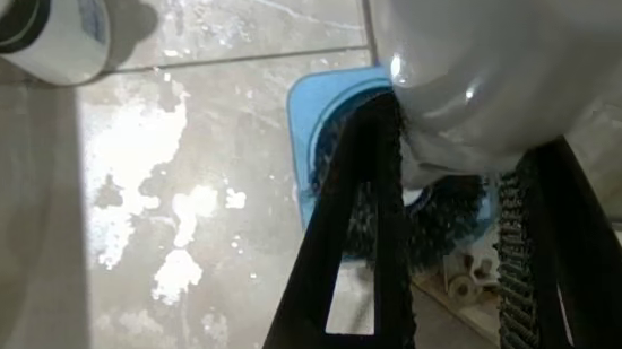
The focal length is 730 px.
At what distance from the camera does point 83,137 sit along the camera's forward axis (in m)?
0.547

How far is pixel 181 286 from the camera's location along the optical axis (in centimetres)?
54.8

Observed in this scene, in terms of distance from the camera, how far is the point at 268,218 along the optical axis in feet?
1.821

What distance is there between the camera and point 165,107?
0.550 meters

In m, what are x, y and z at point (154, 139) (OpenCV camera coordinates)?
(-0.116, -0.026, 0.549)

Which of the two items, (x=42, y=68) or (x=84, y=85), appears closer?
(x=42, y=68)

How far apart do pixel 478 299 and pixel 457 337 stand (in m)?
0.073

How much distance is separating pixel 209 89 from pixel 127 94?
5.9cm

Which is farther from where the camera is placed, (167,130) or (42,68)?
(167,130)

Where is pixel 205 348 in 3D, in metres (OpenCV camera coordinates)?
(-0.078, 0.128, 0.548)

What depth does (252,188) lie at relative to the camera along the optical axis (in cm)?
55.5

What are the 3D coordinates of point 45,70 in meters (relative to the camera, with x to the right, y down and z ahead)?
(-0.169, -0.066, 0.479)

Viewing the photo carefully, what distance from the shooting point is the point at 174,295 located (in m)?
0.547

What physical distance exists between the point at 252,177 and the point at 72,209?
130 millimetres

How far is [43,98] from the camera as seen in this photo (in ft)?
1.792

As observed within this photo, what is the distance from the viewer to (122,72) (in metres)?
0.550

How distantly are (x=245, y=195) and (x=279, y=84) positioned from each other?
0.289ft

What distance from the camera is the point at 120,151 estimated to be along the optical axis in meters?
0.548

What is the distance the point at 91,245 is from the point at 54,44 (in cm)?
16.2

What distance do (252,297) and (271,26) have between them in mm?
205
